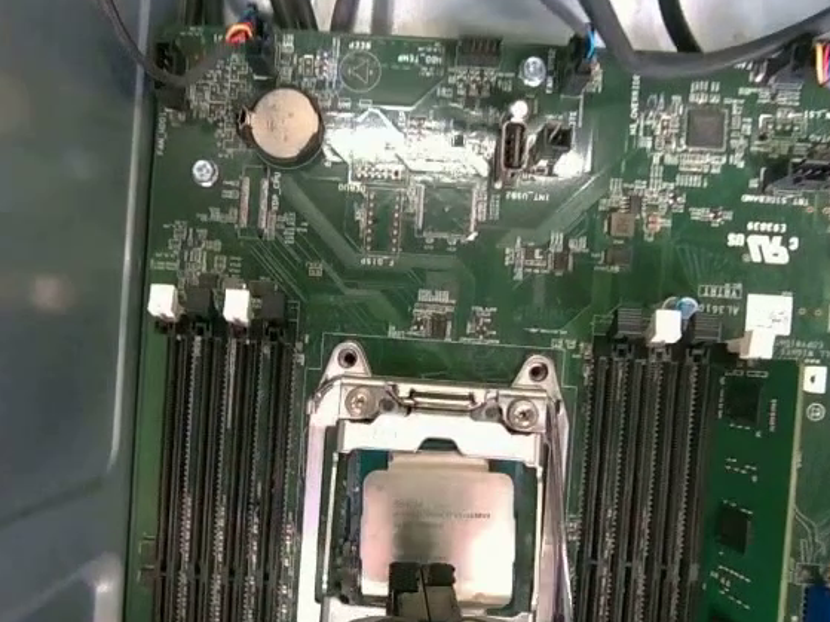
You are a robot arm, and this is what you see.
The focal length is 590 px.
### Ignore everything else; how wide is the chip at (x=704, y=120)?
It measures about 0.4 inches.

### please estimate depth for the chip at (x=704, y=120)
6.7 inches or so.

### Depth to the green board at (x=394, y=244), please.
The camera is 6.8 inches from the green board at (x=394, y=244).

